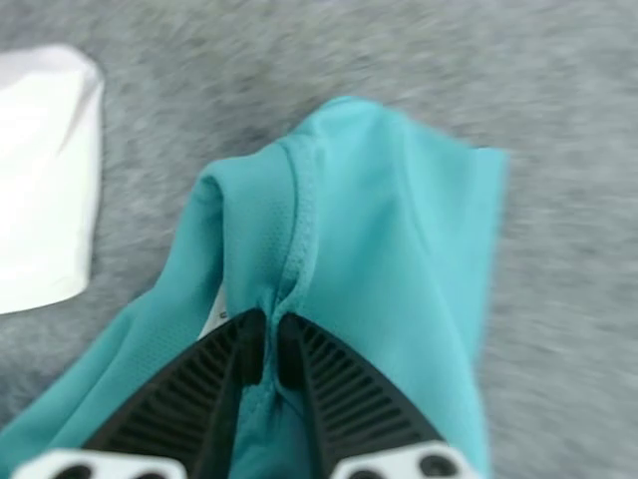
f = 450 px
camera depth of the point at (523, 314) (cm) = 15
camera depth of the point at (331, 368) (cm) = 10
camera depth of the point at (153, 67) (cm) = 20
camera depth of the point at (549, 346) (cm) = 15
